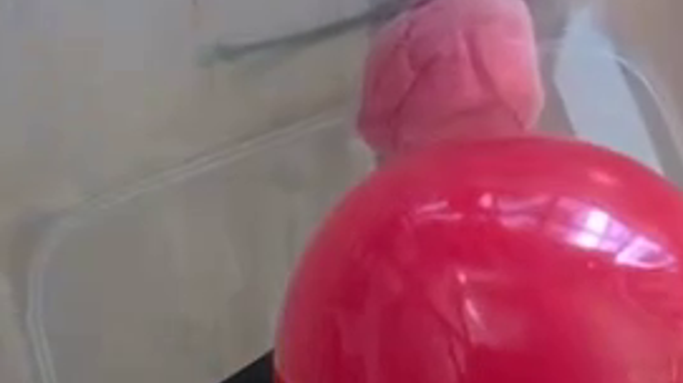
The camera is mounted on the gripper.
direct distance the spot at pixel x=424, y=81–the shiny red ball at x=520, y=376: 5.8cm
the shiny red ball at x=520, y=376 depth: 6.9cm
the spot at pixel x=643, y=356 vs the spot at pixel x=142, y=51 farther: the spot at pixel x=142, y=51
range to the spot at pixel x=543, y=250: 7.3cm
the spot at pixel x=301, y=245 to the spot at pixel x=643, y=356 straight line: 8.5cm
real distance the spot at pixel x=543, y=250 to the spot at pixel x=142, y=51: 10.6cm
